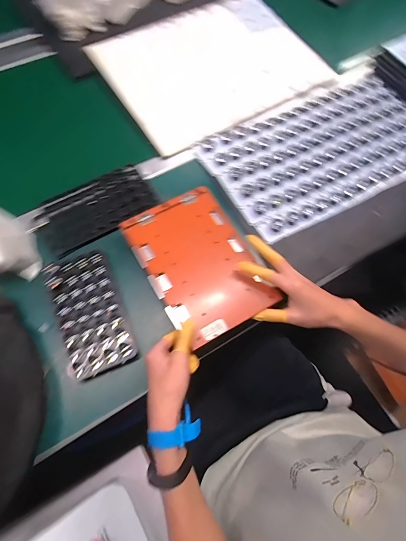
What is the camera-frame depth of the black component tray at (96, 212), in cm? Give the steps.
Opposite edges: (41, 236), (146, 182)
Actual size across the view: about 22.1 cm
Size in pixels = sqrt((146 - 41)^2 + (236 - 182)^2) = 118 px
Focal length: about 300 px
Distance = focal length * actual size / size in pixels = 300 * 22.1 / 118 = 56.2 cm
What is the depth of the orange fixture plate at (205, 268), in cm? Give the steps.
Opposite edges: (162, 202), (237, 326)
Actual size across the view: about 23.7 cm
Size in pixels = sqrt((237 - 162)^2 + (326 - 202)^2) = 145 px
Distance = focal length * actual size / size in pixels = 300 * 23.7 / 145 = 49.0 cm
